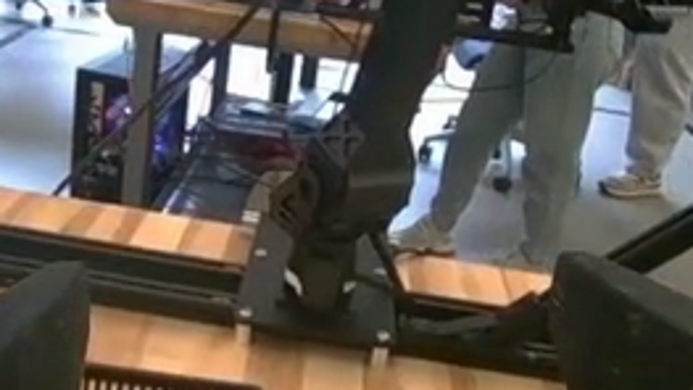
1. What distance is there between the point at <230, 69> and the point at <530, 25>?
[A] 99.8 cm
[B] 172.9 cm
B
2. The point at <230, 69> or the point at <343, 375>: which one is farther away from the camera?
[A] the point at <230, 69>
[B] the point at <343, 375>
A
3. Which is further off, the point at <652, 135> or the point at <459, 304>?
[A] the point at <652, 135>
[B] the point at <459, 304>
A
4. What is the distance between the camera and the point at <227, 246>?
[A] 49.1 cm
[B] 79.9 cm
B
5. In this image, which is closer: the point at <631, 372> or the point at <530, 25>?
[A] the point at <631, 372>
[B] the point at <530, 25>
A
